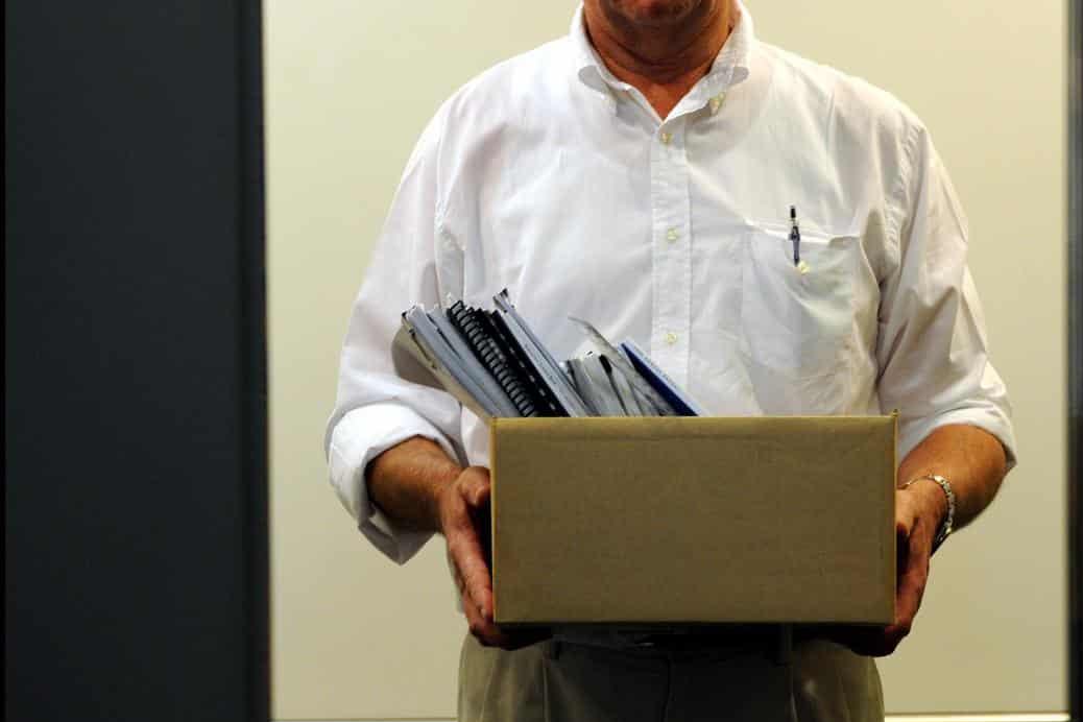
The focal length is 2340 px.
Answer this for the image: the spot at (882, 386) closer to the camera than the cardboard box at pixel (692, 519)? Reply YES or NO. NO.
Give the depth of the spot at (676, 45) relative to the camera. 2.87 m.
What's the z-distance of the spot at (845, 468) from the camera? 2.16 m.
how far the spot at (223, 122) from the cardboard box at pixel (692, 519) 0.55 m.
